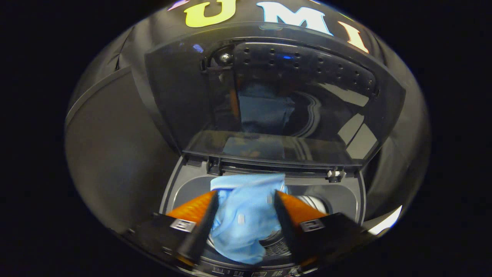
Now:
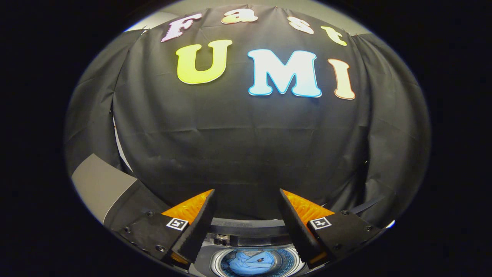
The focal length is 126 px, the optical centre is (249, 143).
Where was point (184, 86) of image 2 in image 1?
[192, 30]
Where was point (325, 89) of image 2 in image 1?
[338, 36]
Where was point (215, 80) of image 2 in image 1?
[224, 21]
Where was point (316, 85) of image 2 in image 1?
[327, 31]
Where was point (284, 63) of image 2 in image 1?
[294, 12]
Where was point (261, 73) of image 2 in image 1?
[272, 16]
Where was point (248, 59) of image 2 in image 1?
[257, 7]
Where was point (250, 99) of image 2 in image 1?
[261, 33]
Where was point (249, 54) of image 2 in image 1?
[258, 4]
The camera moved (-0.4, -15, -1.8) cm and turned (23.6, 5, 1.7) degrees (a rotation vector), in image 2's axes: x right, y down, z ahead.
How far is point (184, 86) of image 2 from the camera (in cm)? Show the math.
In image 1: (192, 30)
Lens distortion: too large to triangulate
Depth ≈ 52.9 cm
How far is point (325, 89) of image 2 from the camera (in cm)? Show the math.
In image 1: (338, 36)
Lens distortion: too large to triangulate
Depth ≈ 50.7 cm
